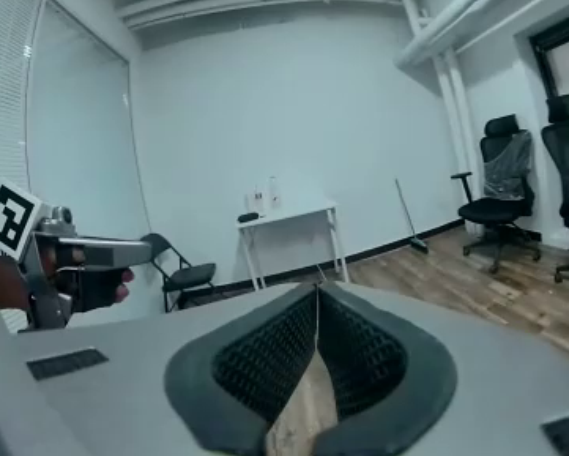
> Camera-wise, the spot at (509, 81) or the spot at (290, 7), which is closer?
spot at (509, 81)
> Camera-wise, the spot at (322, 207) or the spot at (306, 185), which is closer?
spot at (322, 207)
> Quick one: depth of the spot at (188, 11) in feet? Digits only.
5.2
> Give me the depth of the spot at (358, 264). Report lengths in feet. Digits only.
8.0
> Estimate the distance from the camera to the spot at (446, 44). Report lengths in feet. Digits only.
4.9
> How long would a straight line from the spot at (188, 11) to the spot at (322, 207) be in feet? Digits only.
7.2
